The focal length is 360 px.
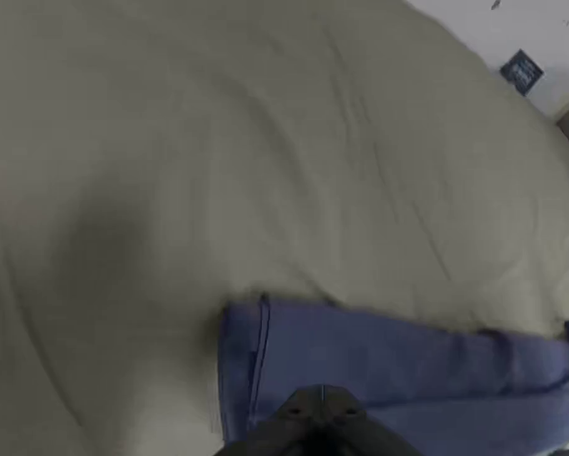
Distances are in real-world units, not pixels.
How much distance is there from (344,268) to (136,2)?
327mm

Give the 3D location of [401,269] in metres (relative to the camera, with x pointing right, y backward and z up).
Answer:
(0.098, -0.283, -0.034)

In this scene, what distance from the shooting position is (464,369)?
9.61 inches

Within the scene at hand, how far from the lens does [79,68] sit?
0.755 feet

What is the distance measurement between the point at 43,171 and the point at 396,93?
418 millimetres

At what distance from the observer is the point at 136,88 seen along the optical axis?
24.5cm

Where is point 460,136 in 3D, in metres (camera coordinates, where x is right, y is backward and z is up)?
(0.263, -0.483, 0.143)

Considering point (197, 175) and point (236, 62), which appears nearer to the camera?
point (197, 175)

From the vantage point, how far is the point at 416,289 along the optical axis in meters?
0.280

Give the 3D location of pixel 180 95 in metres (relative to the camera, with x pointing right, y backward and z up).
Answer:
(-0.083, -0.262, 0.104)

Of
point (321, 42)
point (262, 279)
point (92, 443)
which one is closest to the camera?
point (92, 443)

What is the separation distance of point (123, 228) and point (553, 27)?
147.3cm

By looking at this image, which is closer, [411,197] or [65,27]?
[65,27]

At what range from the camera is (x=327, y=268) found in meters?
0.248

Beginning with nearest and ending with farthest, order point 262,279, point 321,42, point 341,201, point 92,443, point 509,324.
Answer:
point 92,443 < point 262,279 < point 341,201 < point 509,324 < point 321,42

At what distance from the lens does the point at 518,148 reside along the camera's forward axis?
0.629 meters

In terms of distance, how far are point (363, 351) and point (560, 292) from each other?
0.451 metres

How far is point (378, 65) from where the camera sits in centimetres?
46.1

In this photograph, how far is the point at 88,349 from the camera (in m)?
0.155

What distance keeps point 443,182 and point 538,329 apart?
8.92 inches

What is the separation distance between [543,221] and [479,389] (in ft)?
1.430

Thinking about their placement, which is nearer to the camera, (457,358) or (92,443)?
(92,443)

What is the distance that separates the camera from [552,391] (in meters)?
0.274
